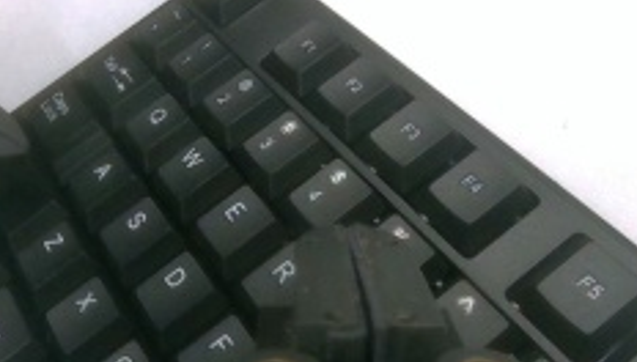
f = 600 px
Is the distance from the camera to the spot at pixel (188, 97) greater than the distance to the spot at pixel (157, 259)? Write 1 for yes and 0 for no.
1
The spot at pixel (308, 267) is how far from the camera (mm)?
88 mm.
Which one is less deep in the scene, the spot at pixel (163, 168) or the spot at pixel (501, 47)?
The spot at pixel (163, 168).
